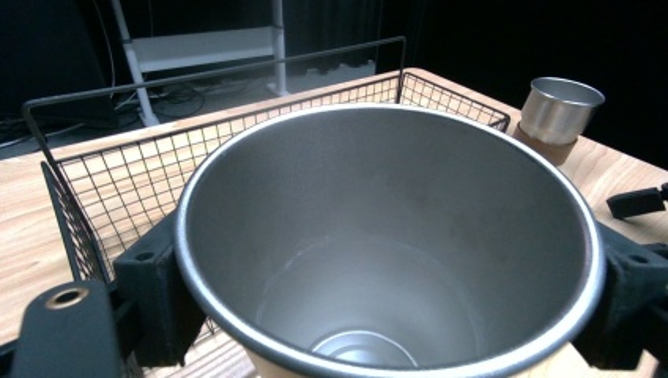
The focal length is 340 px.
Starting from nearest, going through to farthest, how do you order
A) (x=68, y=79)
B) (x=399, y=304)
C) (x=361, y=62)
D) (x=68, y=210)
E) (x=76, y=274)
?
(x=399, y=304), (x=76, y=274), (x=68, y=210), (x=68, y=79), (x=361, y=62)

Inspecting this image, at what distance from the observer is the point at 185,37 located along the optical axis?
1569mm

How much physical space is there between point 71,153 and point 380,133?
1.333 feet

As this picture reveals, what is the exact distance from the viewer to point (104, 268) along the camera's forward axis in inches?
10.16

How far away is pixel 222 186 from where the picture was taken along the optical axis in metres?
0.085

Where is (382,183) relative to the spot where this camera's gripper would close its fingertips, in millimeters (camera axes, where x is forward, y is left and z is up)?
(5, -7, 9)

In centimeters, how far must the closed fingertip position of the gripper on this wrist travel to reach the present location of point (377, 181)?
1.2

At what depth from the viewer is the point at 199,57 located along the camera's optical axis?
1.636 meters

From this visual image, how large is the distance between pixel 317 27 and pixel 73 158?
225.1cm

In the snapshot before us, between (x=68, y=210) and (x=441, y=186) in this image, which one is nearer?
(x=441, y=186)

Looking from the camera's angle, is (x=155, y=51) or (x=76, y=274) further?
(x=155, y=51)

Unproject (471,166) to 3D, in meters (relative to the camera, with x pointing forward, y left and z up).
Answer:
(0.099, -0.040, 0.007)

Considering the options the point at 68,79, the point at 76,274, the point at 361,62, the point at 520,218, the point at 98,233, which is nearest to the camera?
the point at 520,218

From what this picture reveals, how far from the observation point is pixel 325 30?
228.7 centimetres

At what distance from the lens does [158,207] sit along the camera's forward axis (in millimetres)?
312

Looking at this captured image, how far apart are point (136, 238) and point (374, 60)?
256.5 centimetres

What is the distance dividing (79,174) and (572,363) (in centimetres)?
45.8

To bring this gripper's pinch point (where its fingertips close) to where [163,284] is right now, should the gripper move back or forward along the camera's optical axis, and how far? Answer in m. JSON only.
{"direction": "back", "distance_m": 0.050}

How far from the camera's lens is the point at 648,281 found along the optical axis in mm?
61

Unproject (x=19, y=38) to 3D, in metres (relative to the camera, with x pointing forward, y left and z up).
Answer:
(1.238, 1.143, 0.549)

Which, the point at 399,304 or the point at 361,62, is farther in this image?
the point at 361,62

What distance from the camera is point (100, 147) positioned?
0.388 meters

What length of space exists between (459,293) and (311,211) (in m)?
0.055

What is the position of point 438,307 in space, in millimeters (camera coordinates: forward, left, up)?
(118, -36, -41)

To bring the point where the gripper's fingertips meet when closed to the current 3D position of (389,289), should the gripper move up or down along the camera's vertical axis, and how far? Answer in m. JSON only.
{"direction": "down", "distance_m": 0.031}

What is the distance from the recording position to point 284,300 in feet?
0.383
